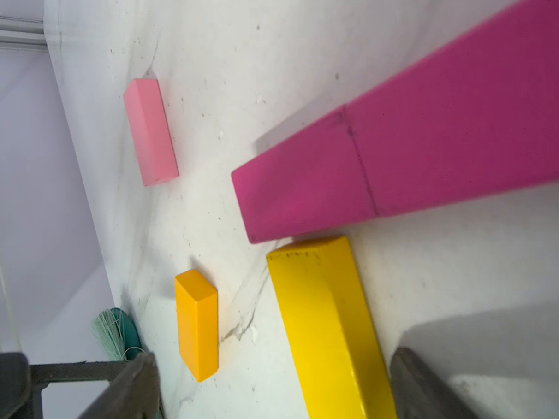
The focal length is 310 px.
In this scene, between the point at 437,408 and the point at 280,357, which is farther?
the point at 280,357

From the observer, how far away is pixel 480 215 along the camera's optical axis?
76 millimetres

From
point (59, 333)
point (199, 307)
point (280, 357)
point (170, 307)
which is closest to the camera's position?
point (280, 357)

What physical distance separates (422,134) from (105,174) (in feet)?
1.228

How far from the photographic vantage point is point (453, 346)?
0.088 m

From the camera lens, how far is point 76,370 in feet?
0.671

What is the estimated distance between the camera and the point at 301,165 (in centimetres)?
9.4

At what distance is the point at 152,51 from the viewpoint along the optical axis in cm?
19.0

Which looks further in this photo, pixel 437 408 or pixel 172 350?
pixel 172 350

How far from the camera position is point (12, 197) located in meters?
0.474

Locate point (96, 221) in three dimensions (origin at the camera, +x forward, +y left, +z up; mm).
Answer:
(476, 284, -17)

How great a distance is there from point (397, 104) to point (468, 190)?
2.2 cm

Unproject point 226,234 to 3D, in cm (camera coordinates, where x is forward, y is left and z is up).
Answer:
(16.9, 2.9, -1.2)

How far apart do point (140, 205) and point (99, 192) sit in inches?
6.95

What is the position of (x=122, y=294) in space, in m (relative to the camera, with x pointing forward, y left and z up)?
(0.424, 0.214, -0.107)

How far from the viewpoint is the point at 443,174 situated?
6.6 centimetres

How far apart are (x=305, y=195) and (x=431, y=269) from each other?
0.131 feet

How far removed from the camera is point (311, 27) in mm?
97

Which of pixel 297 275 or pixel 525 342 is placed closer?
pixel 525 342

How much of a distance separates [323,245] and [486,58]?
0.062 metres

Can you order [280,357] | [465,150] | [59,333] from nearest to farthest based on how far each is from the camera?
[465,150], [280,357], [59,333]

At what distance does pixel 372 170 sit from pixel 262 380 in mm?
139

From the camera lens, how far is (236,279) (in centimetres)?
17.2
